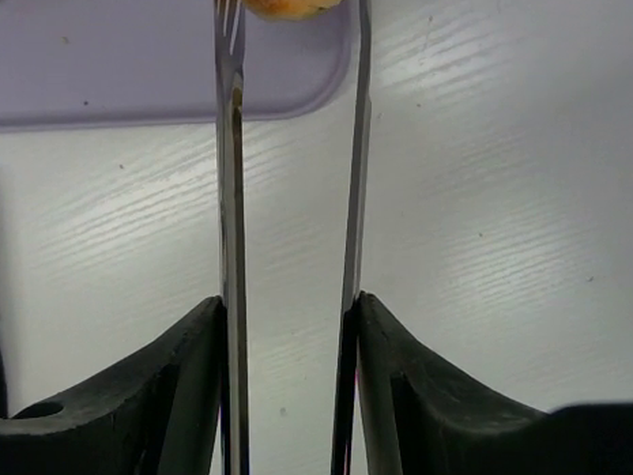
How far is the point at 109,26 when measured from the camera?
0.261 m

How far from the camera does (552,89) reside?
0.807 feet

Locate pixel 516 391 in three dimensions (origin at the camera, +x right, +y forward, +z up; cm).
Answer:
(10.4, 28.1, -8.0)

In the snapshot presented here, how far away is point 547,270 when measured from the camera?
265 millimetres

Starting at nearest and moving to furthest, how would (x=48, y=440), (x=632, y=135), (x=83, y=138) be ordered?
1. (x=48, y=440)
2. (x=632, y=135)
3. (x=83, y=138)

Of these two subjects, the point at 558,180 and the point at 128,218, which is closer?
the point at 558,180

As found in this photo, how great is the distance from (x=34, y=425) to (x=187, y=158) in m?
0.224

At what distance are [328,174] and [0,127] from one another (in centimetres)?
17.8

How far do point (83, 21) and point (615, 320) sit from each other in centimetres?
30.2

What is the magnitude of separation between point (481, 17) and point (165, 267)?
200 millimetres

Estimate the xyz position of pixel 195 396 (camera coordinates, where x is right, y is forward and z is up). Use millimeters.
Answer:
(-23, 100, -30)

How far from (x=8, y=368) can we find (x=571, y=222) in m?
0.324

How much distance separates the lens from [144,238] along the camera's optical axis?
0.288 metres

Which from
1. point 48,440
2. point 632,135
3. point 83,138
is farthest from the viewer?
point 83,138

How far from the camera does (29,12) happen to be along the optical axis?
264mm

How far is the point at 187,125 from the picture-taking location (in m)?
0.271

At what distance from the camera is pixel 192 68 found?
0.260 meters

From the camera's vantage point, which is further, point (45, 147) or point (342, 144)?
point (45, 147)

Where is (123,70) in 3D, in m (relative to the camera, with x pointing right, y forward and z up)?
(-0.096, 0.265, 0.083)

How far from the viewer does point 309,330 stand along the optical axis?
288 mm

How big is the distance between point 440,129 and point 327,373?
141mm

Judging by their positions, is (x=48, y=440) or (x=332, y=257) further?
(x=332, y=257)

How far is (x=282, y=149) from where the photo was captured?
0.878 feet
